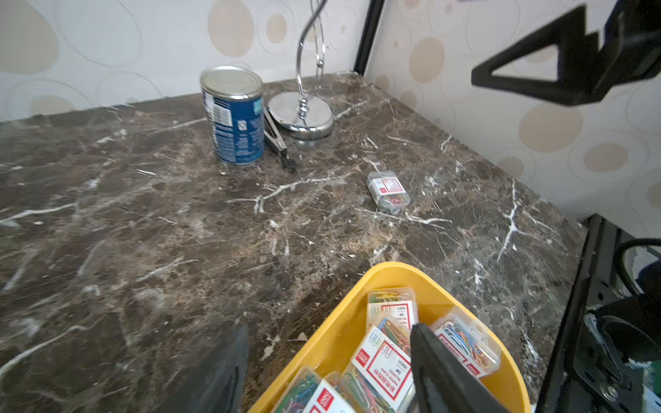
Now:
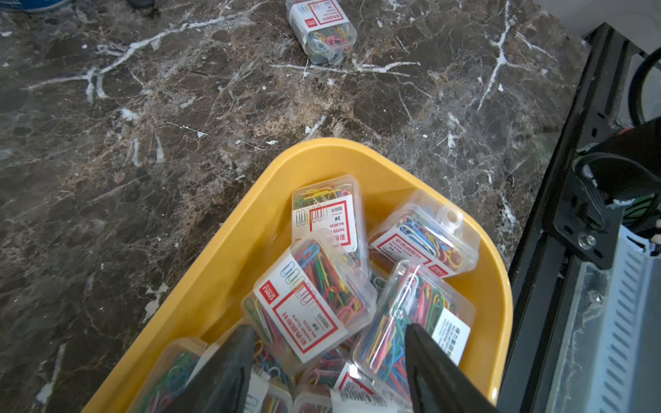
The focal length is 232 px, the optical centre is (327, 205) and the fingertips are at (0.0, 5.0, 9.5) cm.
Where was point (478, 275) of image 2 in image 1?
[501, 378]
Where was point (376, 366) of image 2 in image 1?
out of view
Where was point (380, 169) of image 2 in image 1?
[431, 288]
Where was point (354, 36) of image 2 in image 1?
[408, 200]
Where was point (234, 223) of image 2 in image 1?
[343, 307]
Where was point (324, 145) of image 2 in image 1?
[397, 266]
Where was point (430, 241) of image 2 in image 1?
[465, 344]
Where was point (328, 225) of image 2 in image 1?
[395, 318]
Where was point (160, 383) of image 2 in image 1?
[292, 394]
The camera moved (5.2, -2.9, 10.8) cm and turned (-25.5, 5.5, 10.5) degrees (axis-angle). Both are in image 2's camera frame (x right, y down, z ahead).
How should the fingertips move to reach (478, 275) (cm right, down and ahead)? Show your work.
In image 1: (501, 378)
Lens distortion: small, but non-square pixels can throw off triangulation
Estimated depth ~ 14.7 cm
Right of the camera ~ 9.6 cm
Down from the camera ~ 4.2 cm
Offset = (right, down, depth) - fingertips = (9.6, 4.2, 14.7) - (0.0, 5.0, 9.5) = (9.6, -0.8, 5.2) cm
Is that point where the fingertips would close? no
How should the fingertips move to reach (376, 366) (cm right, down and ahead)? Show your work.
In image 1: out of view, so can't triangulate
Estimated depth ~ 12.2 cm
Right of the camera ~ 2.6 cm
Down from the camera ~ 8.0 cm
Offset = (right, down, depth) - fingertips = (2.6, 8.0, 12.2) - (0.0, 5.0, 9.5) = (2.6, 3.0, 2.7) cm
Is that point where the fingertips would close? no
